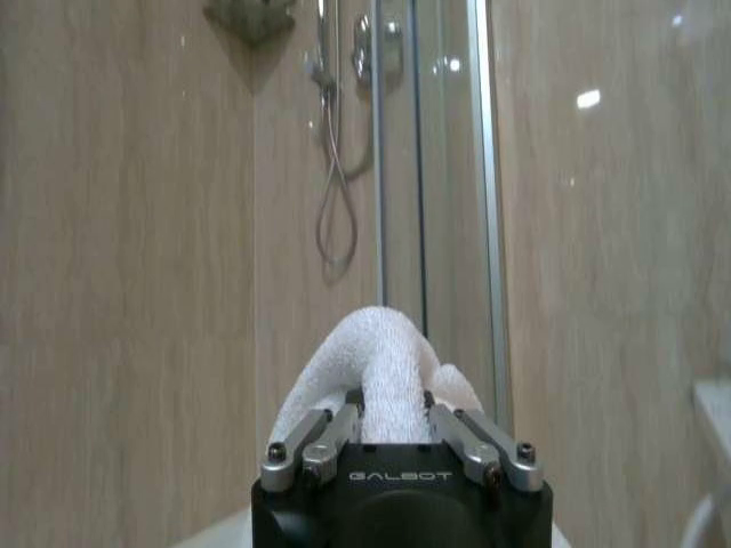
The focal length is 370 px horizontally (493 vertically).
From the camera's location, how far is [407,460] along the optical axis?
13.6cm

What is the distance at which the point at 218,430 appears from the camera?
1235 millimetres

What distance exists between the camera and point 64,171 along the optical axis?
92.7cm

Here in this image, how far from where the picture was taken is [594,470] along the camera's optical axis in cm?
79.1

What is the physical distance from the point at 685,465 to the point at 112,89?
60.49 inches

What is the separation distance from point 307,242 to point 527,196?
0.709 m

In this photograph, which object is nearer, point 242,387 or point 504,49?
point 504,49

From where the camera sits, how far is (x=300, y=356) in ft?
4.092

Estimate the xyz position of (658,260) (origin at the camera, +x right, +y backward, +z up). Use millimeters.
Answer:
(582, -738, 26)

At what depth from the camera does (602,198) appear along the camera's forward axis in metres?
0.793

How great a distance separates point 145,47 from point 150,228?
1.378 ft

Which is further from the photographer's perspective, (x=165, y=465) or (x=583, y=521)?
(x=165, y=465)

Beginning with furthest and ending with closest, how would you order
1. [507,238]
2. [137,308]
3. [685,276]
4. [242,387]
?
[242,387] → [137,308] → [507,238] → [685,276]

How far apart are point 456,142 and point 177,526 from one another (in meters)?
1.167

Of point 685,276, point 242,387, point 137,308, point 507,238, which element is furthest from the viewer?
point 242,387

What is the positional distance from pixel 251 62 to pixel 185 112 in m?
0.358

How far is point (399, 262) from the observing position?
1074 millimetres

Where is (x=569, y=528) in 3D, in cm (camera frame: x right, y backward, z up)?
(43.3, -79.4, -40.9)

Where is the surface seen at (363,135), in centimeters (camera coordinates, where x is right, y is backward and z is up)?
(-2.0, -115.8, 33.7)

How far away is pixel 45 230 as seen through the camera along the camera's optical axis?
88.7 cm

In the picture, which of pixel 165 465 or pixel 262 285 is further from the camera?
pixel 262 285

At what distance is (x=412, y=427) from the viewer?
16.8 centimetres

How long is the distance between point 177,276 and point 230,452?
48.4 cm
